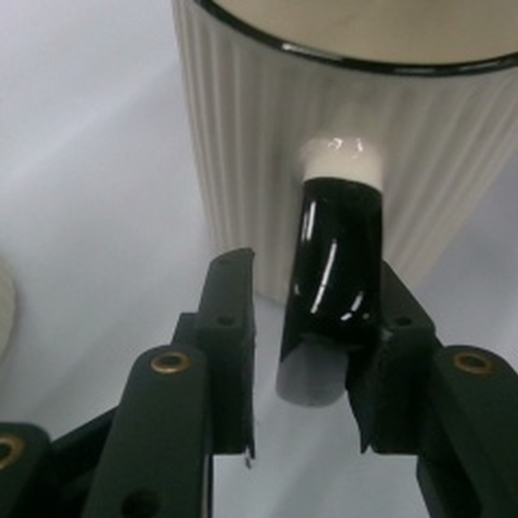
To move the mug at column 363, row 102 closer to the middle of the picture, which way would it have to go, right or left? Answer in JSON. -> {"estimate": "left"}
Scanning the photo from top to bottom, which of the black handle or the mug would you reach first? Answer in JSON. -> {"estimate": "the mug"}
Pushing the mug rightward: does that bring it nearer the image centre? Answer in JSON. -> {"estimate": "no"}
